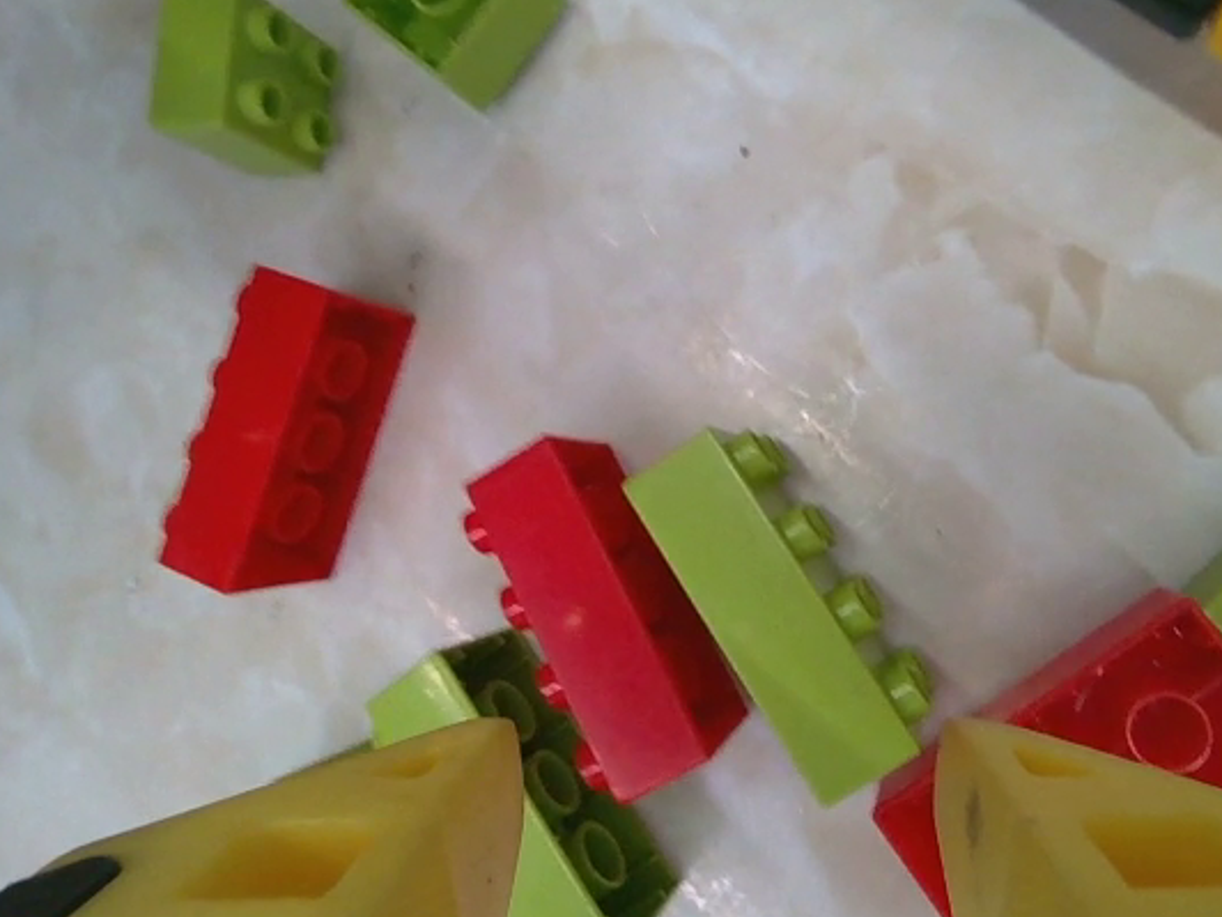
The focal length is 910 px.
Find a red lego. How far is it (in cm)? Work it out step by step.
Pixel: (281, 447)
Edges: (232, 592), (332, 291)
Span in pixels = sqrt((332 - 232)^2 + (592 - 291)^2) = 317 px
True span: about 6.3 cm
Distance from the camera = focal length * true span / span in pixels = 910 * 6.3 / 317 = 18.1 cm
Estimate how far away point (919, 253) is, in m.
0.180
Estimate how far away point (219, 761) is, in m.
0.209
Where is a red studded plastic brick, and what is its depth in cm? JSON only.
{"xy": [1154, 690], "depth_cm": 14.5}
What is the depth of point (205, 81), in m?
0.186
